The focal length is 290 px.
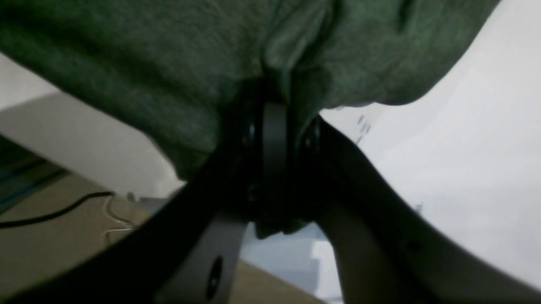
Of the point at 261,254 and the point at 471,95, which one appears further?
the point at 261,254

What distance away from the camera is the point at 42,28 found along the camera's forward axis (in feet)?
0.46

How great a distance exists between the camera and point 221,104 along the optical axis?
0.14 metres

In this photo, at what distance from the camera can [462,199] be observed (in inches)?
6.70

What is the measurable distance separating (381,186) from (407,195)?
11.9cm

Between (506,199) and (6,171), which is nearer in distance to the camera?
(506,199)

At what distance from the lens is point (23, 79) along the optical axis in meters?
0.17

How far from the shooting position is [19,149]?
0.28m

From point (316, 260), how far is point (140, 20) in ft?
0.57

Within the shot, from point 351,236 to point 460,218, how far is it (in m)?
0.15

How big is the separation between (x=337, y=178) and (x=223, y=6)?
0.316ft

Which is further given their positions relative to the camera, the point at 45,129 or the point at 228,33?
the point at 45,129

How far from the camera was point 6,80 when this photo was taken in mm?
177

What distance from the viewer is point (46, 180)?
0.32 meters

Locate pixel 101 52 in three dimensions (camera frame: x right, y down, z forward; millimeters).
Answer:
(-79, -47, 139)

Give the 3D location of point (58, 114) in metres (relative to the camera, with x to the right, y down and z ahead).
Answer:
(-0.128, -0.023, 0.181)

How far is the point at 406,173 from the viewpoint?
0.17 metres

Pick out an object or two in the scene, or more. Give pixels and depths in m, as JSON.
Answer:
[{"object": "fabric", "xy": [134, 30], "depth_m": 0.134}]
